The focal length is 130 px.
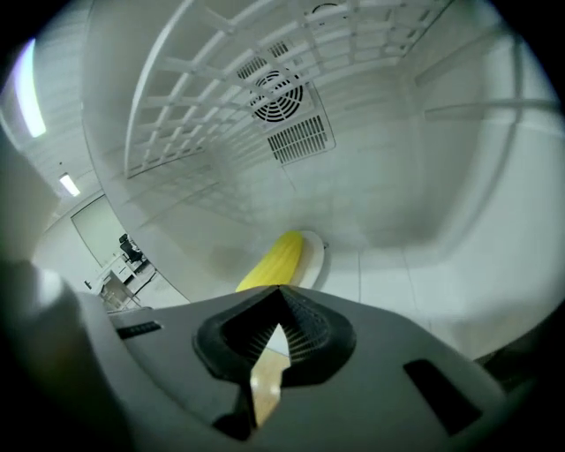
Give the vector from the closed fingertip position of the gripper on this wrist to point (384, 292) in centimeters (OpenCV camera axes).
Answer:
(12.7, 2.9, 1.7)

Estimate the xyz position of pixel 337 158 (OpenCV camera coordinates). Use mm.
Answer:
(79, -92, 172)

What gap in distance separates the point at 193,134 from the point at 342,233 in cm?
27.8

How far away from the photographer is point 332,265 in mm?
192

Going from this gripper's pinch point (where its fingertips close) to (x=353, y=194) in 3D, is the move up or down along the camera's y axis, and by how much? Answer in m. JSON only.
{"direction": "up", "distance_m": 0.097}

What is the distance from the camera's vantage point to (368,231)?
199 millimetres

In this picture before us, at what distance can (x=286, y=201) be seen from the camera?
24.7cm

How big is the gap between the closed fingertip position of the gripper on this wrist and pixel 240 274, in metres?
0.165

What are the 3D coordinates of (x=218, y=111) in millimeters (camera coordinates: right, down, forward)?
(-74, -130, 120)

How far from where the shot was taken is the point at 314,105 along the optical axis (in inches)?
5.54

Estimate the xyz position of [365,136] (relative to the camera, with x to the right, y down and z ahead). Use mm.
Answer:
(109, -113, 140)

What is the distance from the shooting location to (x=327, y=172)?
18.9 cm

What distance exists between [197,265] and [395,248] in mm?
319

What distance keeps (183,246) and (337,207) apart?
0.264 metres

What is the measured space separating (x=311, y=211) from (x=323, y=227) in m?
0.038

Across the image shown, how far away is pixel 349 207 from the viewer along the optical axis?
0.666 feet

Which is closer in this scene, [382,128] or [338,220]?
[382,128]

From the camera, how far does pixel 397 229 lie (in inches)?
6.65

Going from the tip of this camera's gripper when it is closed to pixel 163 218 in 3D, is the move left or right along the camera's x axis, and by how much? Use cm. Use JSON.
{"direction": "left", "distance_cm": 17.5}

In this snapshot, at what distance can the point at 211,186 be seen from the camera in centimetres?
24.3

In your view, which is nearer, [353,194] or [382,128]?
[382,128]

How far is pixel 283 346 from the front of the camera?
0.119m

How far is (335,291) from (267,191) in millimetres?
202

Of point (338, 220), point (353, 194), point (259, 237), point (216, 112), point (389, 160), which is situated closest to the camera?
point (216, 112)

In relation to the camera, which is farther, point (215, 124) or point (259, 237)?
point (259, 237)

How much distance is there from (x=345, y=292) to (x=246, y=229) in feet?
0.792

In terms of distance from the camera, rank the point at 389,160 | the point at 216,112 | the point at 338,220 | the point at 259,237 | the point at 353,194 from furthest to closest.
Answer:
the point at 259,237
the point at 338,220
the point at 353,194
the point at 389,160
the point at 216,112
